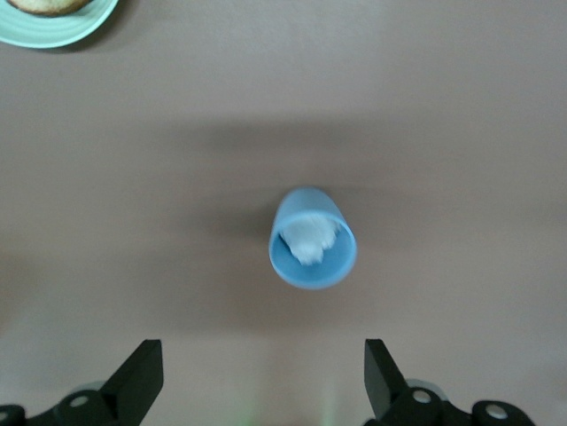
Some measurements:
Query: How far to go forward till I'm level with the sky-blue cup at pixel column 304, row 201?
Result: Close to 7.5 inches.
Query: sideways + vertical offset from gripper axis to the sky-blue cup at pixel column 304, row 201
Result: The gripper should go 1.1 inches to the right and 2.4 inches up.
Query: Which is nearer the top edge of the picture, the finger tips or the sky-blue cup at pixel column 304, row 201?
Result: The sky-blue cup at pixel column 304, row 201 is closer to the top edge than the finger tips.
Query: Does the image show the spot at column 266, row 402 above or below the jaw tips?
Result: The spot at column 266, row 402 appears below the jaw tips in the image.
